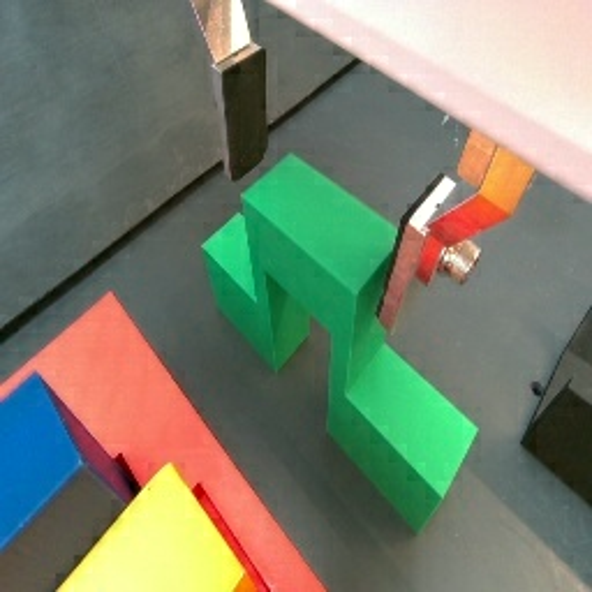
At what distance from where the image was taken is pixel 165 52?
0.295 m

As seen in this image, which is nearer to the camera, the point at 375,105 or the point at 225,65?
the point at 225,65

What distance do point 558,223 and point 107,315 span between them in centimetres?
31.7

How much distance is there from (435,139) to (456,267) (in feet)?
0.843

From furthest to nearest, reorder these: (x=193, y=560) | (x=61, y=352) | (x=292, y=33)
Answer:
(x=292, y=33) > (x=61, y=352) > (x=193, y=560)

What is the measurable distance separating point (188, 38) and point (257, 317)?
211mm

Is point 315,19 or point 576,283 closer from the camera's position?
point 315,19

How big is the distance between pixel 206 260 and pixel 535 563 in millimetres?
207

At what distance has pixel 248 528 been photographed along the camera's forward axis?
0.434 feet

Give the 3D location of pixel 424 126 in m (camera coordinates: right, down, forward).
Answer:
(0.130, -0.124, 0.346)

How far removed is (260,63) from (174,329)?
0.467ft

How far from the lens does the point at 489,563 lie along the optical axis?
0.170 m

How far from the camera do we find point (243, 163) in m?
0.165

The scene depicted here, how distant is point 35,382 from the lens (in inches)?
3.98

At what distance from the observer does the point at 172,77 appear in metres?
0.298

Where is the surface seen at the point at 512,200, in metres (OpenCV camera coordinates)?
(0.057, -0.019, 0.092)

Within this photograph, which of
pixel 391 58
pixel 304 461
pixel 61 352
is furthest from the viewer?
pixel 304 461

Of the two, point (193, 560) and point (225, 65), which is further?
point (225, 65)

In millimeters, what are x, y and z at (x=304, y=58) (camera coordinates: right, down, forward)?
(15, -182, 364)

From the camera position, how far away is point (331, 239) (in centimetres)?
13.7

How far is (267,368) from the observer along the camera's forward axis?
22.6 cm

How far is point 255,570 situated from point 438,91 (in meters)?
0.125

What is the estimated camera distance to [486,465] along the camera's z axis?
19.1cm
